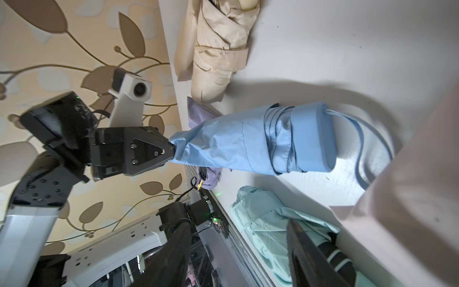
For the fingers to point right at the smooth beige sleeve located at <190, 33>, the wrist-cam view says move up.
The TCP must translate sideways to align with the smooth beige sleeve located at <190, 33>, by 5.8 cm left.
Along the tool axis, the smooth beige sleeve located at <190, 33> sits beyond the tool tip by 18.0 cm.
